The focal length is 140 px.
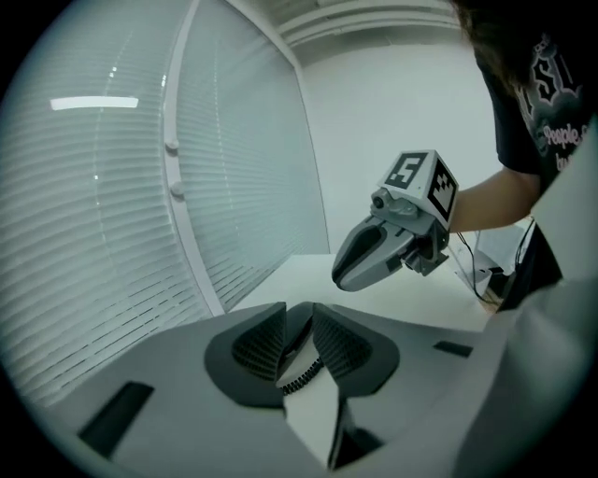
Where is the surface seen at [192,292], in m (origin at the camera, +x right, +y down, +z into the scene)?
(-0.270, 0.137, 0.291)

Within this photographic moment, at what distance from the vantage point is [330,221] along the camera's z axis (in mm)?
1263

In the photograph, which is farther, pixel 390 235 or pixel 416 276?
pixel 416 276

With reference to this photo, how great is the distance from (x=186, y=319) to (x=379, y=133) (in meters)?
1.56

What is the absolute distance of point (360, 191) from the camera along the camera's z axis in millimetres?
1105

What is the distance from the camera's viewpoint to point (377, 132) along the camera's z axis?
0.91 m

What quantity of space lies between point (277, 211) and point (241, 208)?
0.22 m

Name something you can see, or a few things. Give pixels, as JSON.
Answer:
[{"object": "coiled cord", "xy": [305, 377]}]

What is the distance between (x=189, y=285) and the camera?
0.29 m

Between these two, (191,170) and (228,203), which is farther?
(228,203)

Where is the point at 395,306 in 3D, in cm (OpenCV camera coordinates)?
(21.1, 15.1, 25.8)

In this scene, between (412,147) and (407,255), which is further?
(412,147)

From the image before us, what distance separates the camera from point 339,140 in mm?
1036

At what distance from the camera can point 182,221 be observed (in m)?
0.28

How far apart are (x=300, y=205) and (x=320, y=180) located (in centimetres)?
48.1

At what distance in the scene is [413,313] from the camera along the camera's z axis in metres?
0.22

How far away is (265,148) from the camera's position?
59.3cm

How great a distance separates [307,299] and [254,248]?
27.4 cm
